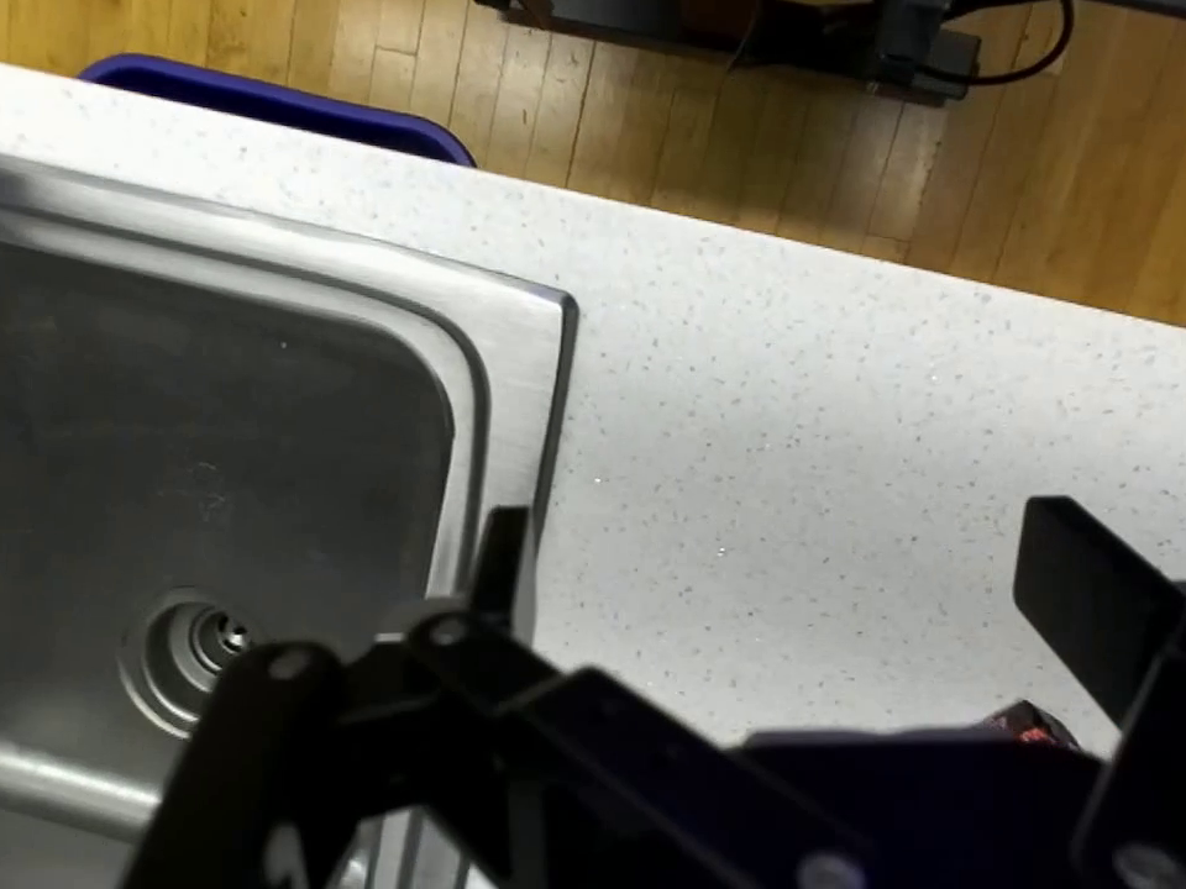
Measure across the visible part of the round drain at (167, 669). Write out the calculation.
Real span ≈ 9.1 cm
Opposite edges: (138, 707), (218, 604)
Apparent span = sqrt((218 - 138)^2 + (707 - 604)^2) = 130 px
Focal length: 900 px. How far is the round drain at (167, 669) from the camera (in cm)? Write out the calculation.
Depth = focal length * real span / apparent span = 900 * 9.1 / 130 = 63.0 cm
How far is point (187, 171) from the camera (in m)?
0.408
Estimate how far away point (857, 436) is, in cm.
39.9
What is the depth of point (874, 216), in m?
1.203
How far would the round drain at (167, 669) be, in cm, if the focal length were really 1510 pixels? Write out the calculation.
Depth = focal length * real span / apparent span = 1510 * 9.1 / 130 = 105.7 cm
